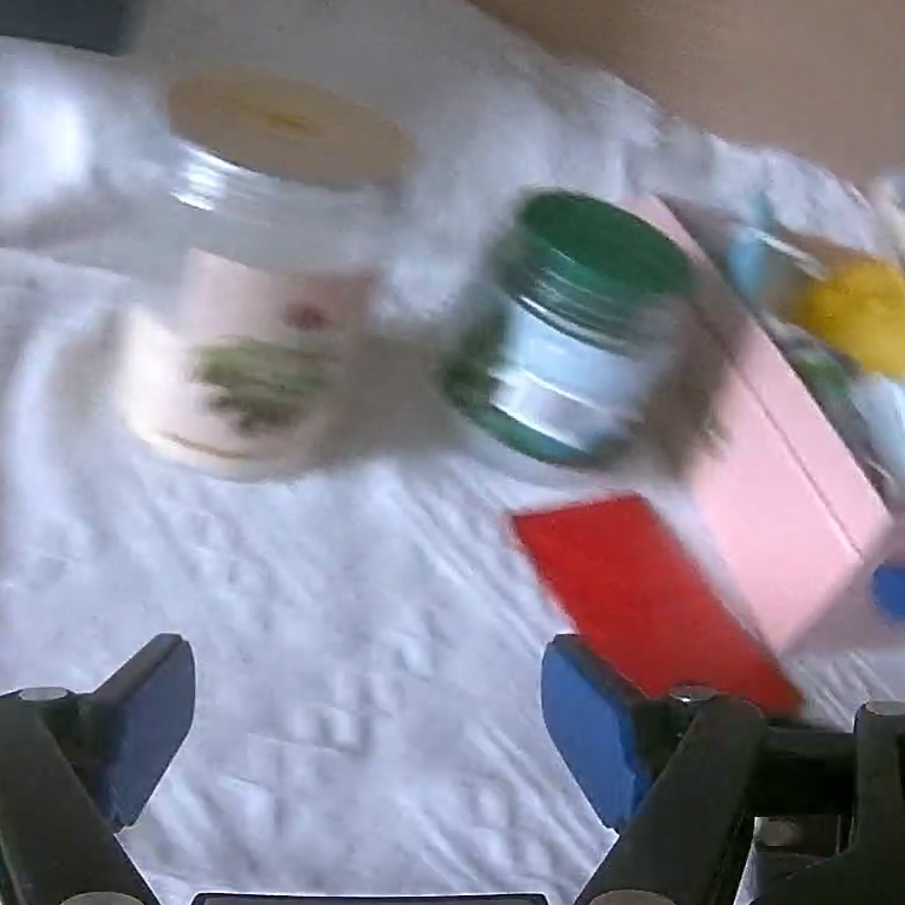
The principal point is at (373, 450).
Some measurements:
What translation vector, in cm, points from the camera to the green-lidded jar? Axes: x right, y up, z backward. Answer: (5.9, 3.2, -26.6)
